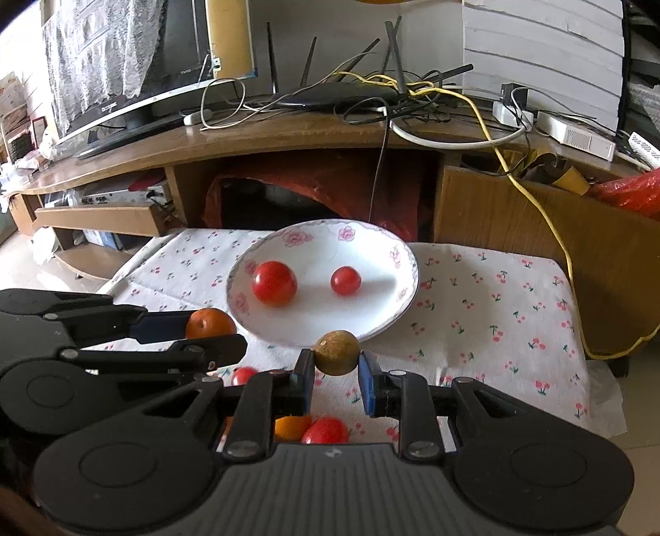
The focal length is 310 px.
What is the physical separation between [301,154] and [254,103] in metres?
0.18

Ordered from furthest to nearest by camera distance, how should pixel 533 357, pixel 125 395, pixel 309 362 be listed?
pixel 533 357
pixel 309 362
pixel 125 395

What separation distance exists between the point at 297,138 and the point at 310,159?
0.12 metres

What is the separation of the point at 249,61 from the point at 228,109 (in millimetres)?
144

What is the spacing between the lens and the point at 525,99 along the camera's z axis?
1.105 ft

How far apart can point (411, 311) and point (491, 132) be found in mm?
260

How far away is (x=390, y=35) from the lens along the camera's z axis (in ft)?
1.28

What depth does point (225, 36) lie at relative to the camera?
1.311 feet

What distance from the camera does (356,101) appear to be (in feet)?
1.16

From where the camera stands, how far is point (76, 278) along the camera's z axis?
0.82 meters

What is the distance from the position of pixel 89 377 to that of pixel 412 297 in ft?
0.72

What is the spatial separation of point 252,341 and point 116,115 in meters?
0.74

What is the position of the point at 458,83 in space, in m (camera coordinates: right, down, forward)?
(0.254, -0.411, 0.483)

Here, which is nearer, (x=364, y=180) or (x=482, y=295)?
(x=482, y=295)

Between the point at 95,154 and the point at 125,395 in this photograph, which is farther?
the point at 95,154

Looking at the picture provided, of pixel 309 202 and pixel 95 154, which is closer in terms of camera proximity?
pixel 309 202

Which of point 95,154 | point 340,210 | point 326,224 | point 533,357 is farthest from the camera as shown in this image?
point 95,154

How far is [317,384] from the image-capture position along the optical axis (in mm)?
230

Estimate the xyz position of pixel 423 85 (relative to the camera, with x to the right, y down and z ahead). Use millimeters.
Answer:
(150, -332, 412)

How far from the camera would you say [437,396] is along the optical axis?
8.3 centimetres

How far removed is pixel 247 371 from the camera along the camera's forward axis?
217 mm

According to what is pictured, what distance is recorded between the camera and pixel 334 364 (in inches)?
5.33

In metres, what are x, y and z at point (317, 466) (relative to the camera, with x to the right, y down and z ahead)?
(-0.003, 0.035, 0.053)
